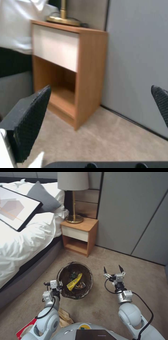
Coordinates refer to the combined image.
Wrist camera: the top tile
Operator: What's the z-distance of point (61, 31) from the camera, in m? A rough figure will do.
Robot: 0.57 metres
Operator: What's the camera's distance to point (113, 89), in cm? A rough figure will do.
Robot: 83 centimetres
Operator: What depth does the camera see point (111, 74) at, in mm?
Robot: 815 millimetres
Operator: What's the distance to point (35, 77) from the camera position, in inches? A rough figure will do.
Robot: 33 inches
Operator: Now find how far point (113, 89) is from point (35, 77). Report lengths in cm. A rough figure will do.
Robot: 56 centimetres
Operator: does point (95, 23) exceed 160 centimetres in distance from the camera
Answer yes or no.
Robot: No
